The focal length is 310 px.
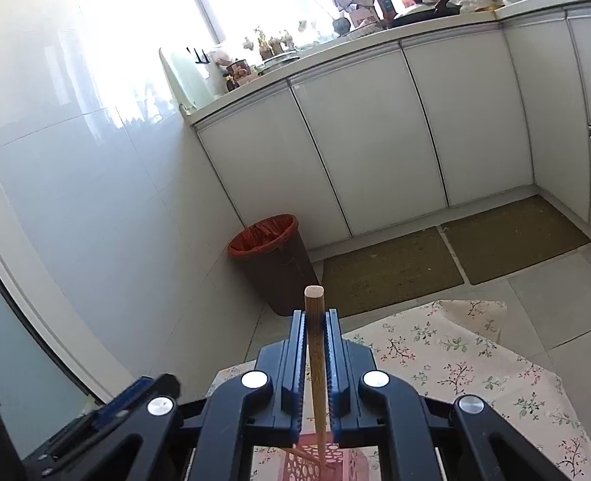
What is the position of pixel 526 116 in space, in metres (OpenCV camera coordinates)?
(0.848, -0.470, 0.823)

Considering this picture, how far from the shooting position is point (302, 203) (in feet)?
3.857

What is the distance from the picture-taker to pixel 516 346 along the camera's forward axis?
0.572 meters

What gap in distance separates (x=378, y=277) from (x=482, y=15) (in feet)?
3.407

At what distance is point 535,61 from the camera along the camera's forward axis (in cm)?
60.5

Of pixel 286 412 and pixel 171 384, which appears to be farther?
pixel 171 384

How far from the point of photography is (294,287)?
1052mm

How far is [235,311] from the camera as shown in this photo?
1030 millimetres

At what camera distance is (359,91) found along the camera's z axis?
92.7 centimetres

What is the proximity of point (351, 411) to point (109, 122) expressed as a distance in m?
0.888

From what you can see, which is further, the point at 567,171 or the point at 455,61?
the point at 455,61

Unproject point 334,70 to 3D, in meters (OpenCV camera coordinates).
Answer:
(0.122, -0.570, 0.903)

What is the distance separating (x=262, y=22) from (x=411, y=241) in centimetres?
140.9

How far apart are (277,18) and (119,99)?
1097 mm

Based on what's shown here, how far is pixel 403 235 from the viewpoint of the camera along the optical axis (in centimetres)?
119.2

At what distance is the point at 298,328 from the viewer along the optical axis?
10.7cm

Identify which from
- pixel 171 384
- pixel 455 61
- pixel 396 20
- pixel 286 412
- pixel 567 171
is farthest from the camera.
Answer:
pixel 396 20

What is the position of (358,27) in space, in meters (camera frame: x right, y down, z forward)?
(0.289, -1.048, 1.215)

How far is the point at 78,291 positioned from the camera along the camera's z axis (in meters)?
0.506

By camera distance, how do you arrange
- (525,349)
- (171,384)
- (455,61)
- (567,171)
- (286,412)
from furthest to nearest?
1. (455,61)
2. (567,171)
3. (525,349)
4. (171,384)
5. (286,412)

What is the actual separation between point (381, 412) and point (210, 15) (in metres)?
1.980

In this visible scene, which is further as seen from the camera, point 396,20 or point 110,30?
point 396,20

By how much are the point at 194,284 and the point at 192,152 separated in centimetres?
48.2
